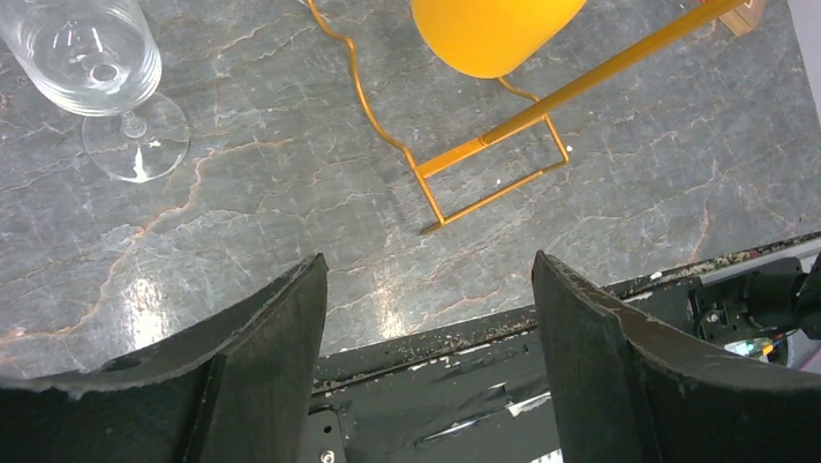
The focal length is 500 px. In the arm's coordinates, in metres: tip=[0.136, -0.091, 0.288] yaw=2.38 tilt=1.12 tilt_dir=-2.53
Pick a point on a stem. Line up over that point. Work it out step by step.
Stem: at (132, 134)
Going straight down, the gripper lands at: (301, 293)
Error right in the picture: about -0.133 m
Error up in the picture: about 0.116 m
Picture right, in the arm's axes = (cos(yaw), sin(yaw)) = (cos(2.38), sin(2.38)) = (-0.724, 0.690)
Picture up, in the arm's axes = (-sin(yaw), cos(yaw)) = (-0.690, -0.724)
Move = error right * picture right + error up * picture up = -0.133 * (-0.724, 0.690) + 0.116 * (-0.690, -0.724) = (0.016, -0.176) m
Goal = tip + move = (0.136, -0.091) + (0.016, -0.176) = (0.152, -0.267) m
Distance to move = sqrt(0.016^2 + (-0.176)^2) = 0.177 m
Lined up to begin with (within 0.02 m)? 0.177 >= 0.02, so no
